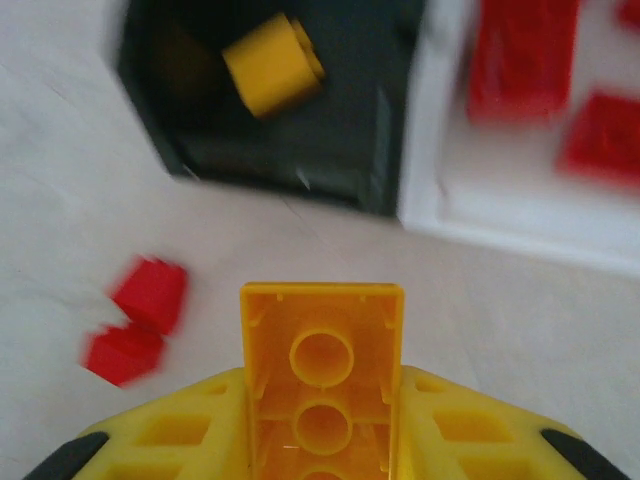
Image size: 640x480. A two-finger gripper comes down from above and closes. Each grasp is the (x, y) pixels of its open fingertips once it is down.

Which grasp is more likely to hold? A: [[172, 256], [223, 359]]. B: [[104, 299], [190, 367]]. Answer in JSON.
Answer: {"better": "B", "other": "slips"}

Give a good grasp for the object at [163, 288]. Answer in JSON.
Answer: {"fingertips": [[111, 312], [184, 344]]}

